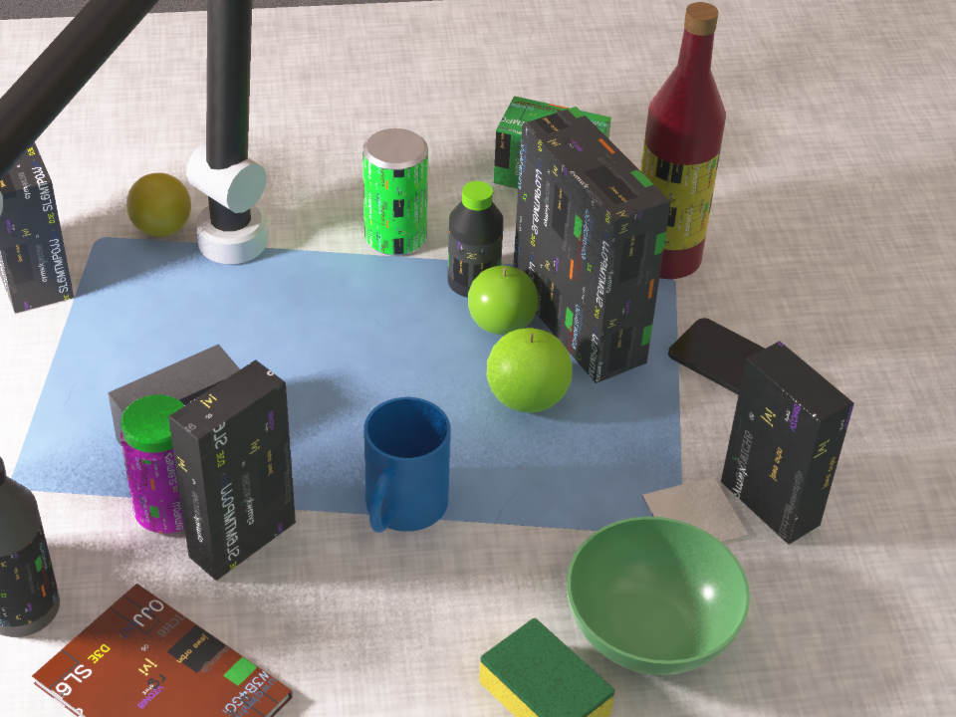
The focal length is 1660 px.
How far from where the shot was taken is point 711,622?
1.40 metres

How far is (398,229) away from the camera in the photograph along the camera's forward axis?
170.9 cm

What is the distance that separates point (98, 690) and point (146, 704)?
0.04 meters

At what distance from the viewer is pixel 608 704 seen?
133.0 cm

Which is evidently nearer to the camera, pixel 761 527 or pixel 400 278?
pixel 761 527

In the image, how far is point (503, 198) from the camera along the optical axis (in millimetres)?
1812

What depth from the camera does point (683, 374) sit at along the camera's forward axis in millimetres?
1628

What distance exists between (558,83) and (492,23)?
0.474ft

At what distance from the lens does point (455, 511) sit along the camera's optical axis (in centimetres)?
149.5

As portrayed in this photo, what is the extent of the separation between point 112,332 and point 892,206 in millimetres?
849

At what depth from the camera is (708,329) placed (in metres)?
1.66

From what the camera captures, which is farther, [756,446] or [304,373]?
[304,373]

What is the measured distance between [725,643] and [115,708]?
0.49 metres

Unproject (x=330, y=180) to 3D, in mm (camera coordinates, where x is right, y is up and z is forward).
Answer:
(-162, 195, 1824)

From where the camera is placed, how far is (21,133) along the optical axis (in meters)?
1.29

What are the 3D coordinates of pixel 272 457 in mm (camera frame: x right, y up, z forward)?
(-173, -83, 1396)

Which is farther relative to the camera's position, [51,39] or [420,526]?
[51,39]
